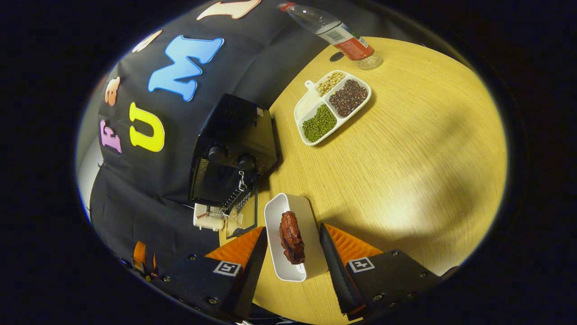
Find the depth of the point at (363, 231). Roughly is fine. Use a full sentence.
The camera sees the point at (363, 231) at a depth of 0.13 metres.
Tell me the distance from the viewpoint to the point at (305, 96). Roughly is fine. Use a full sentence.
The estimated depth of the point at (305, 96) from the camera is 0.28 metres.
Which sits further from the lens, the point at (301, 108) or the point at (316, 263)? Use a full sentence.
For the point at (316, 263) versus the point at (301, 108), the deeper object is the point at (301, 108).
